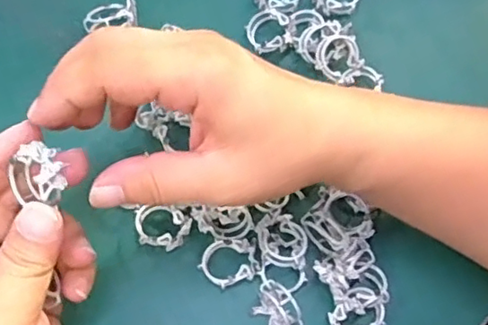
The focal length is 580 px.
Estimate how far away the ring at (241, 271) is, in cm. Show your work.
Edge pixels: (198, 265), (257, 264)
True size ≈ 3.2 cm
Size in pixels = √((257 - 198)² + (265 - 264)²) = 59 px
Distance = focal length × true size / size in pixels = 580 × 3.2 / 59 = 31.5 cm
